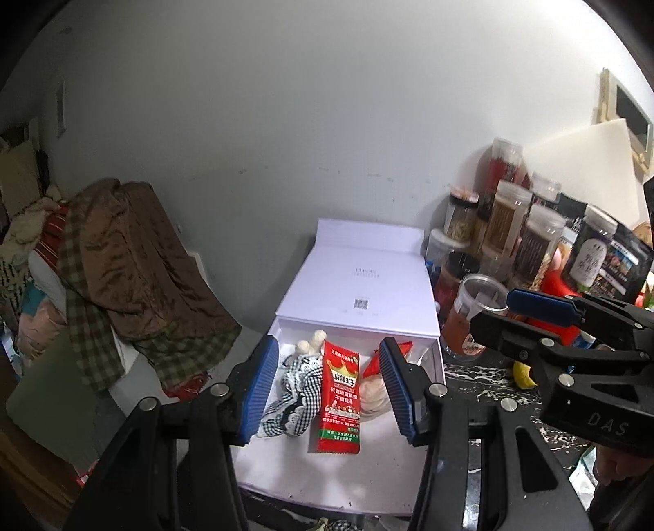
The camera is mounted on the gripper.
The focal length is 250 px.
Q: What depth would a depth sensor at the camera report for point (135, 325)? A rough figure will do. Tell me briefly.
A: About 51 centimetres from the camera.
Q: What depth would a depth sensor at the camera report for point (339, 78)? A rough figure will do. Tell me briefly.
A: About 36 centimetres from the camera.
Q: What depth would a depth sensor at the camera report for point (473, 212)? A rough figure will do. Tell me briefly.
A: About 39 centimetres from the camera.
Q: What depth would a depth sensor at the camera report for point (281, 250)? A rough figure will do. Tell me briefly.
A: About 63 centimetres from the camera.
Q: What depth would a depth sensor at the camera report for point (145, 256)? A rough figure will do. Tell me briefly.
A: About 56 centimetres from the camera.
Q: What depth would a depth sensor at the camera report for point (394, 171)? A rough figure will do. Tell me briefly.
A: About 44 centimetres from the camera.
